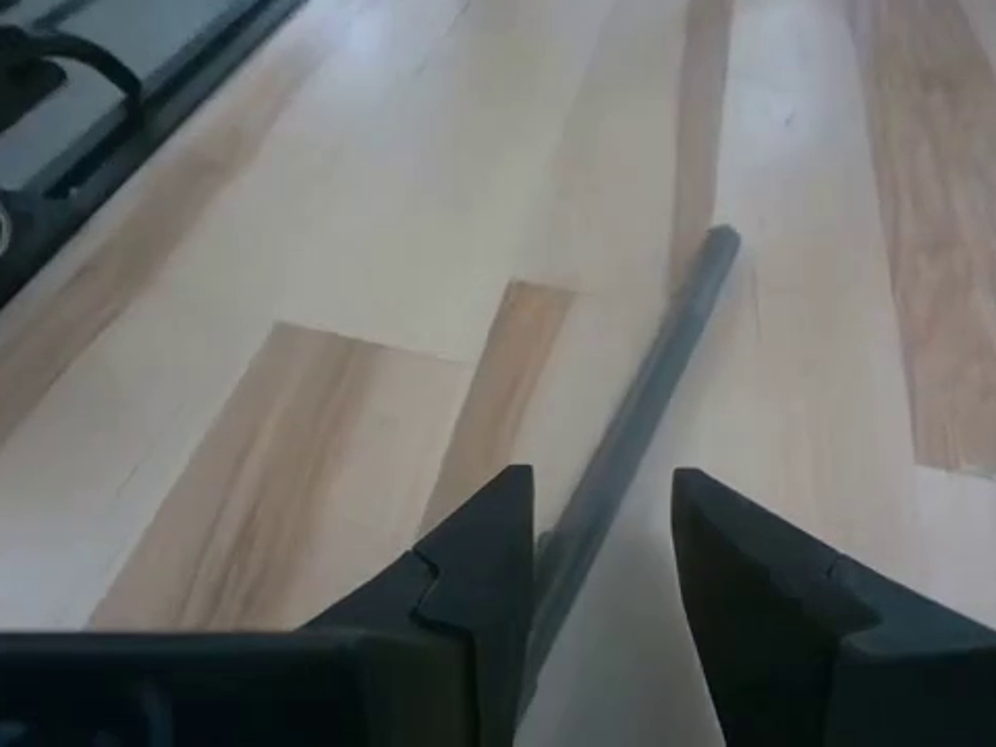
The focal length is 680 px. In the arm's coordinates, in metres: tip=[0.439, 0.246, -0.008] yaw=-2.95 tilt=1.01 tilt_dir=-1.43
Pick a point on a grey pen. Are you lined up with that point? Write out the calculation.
Grey pen: pixel (662, 353)
Going straight down, the gripper lands at: (597, 516)
Offset right in the image ~ 0.015 m
Offset up in the image ~ 0.038 m
Image right, in the arm's axes = (cos(yaw), sin(yaw)) = (cos(-2.95), sin(-2.95)) = (-0.982, -0.190)
Image up, in the arm's axes = (-sin(yaw), cos(yaw)) = (0.190, -0.982)
Move = offset right * image right + offset up * image up = 0.015 * (-0.982, -0.190) + 0.038 * (0.190, -0.982) = (-0.008, -0.040) m
New position = tip + move = (0.439, 0.246) + (-0.008, -0.040) = (0.431, 0.206) m
Distance to move = sqrt((-0.008)**2 + (-0.040)**2) = 0.041 m
Lined up (within 0.02 m)? 0.041 >= 0.02, so no
